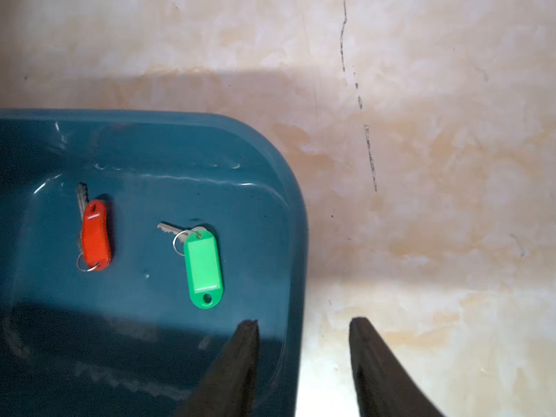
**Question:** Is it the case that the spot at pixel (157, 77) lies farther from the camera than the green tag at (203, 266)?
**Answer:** Yes

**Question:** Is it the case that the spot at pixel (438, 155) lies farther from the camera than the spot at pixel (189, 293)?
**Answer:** No

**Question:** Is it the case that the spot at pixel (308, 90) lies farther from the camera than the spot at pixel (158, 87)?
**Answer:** No

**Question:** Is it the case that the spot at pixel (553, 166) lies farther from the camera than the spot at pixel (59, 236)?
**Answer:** No

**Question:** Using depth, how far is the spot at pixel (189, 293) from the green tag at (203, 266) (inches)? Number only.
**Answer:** 0.9

